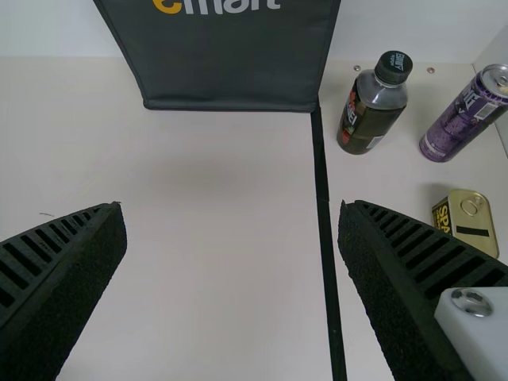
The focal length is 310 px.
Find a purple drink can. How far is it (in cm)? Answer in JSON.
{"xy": [465, 116], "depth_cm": 41.1}
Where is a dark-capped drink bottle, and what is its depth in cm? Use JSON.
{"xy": [374, 111], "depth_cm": 40.7}
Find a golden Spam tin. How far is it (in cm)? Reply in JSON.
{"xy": [468, 223], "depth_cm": 41.3}
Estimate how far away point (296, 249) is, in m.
0.444
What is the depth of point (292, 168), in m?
0.498
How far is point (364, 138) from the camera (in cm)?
46.0
